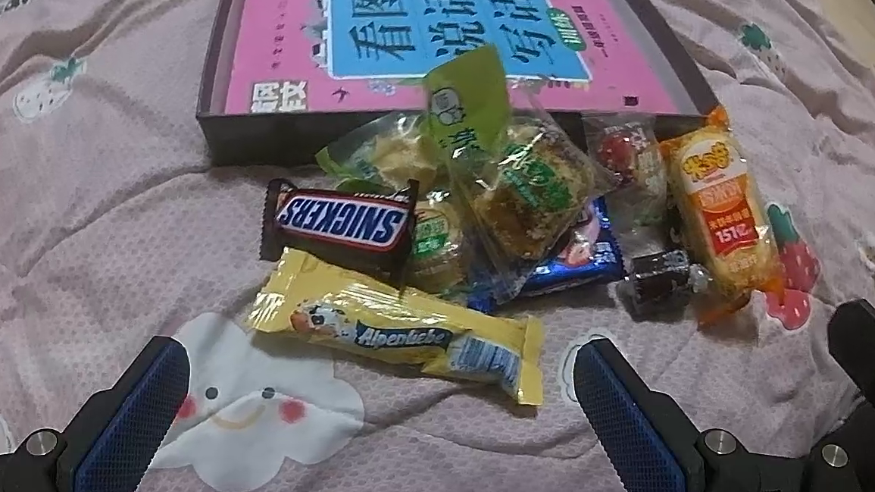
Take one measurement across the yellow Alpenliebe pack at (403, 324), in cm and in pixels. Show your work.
Physical size ~ 3.0 cm
Edges: (393, 362), (414, 289)
Size in pixels = sqrt((414 - 393)**2 + (362 - 289)**2) = 76 px
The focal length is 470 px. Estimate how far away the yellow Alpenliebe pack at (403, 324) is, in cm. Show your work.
Distance from the camera = focal length * physical size / size in pixels = 470 * 3.0 / 76 = 18.6 cm
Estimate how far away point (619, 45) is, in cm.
30.0
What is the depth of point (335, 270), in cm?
18.3
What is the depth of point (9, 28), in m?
0.266
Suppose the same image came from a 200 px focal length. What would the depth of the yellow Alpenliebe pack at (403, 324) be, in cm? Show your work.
Distance from the camera = focal length * physical size / size in pixels = 200 * 3.0 / 76 = 7.9 cm
